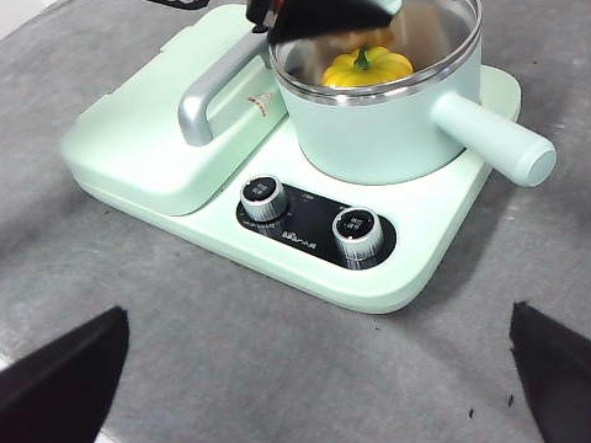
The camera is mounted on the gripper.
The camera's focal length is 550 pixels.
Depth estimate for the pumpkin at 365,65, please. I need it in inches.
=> 17.0 in
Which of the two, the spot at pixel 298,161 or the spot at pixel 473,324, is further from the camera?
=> The spot at pixel 298,161
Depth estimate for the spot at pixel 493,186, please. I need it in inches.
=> 18.2 in
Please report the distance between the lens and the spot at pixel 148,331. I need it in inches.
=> 17.9 in
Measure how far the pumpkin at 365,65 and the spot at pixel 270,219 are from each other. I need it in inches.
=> 5.6 in
